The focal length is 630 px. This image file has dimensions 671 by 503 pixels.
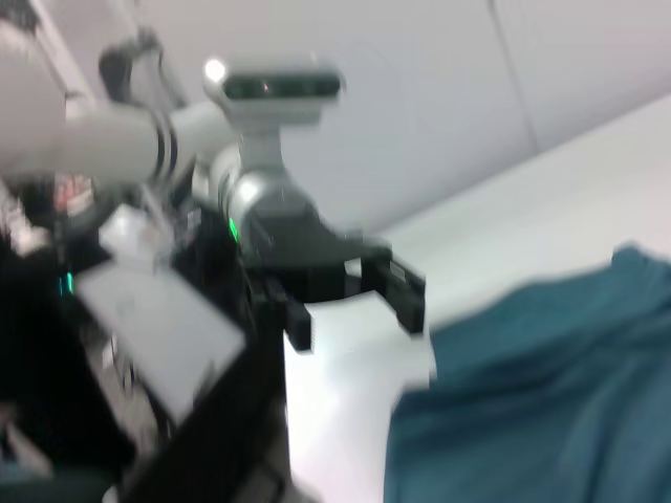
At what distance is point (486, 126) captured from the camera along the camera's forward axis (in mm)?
878

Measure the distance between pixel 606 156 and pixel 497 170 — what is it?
150 mm

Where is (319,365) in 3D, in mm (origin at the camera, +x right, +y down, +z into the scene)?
(-20, 100, 571)

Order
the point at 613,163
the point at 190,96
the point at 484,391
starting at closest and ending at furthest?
the point at 484,391 → the point at 613,163 → the point at 190,96

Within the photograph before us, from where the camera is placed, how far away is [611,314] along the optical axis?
0.418 metres

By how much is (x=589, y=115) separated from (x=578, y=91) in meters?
0.037

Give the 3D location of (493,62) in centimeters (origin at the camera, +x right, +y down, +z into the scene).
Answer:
(20.2, -25.6, 85.1)

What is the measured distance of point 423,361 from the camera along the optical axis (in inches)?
19.73

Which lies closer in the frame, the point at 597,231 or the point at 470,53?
the point at 597,231

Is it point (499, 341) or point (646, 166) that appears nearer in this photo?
point (499, 341)

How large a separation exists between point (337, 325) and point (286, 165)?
29.8cm

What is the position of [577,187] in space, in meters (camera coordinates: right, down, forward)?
(0.244, -0.070, 0.662)

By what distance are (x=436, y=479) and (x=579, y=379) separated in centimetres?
10.3

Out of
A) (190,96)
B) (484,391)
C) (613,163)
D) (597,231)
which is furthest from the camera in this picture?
(190,96)

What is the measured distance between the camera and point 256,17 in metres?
0.797

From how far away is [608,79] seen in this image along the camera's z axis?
866 mm

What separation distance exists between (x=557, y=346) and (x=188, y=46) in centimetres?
59.3

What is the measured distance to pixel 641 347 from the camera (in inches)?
14.91

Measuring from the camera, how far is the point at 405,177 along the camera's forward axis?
0.885 meters

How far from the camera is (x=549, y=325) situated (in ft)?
1.468

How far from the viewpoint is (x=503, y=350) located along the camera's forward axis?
43.9 centimetres

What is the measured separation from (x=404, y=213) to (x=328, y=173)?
116 mm

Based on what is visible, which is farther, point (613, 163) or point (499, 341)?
point (613, 163)
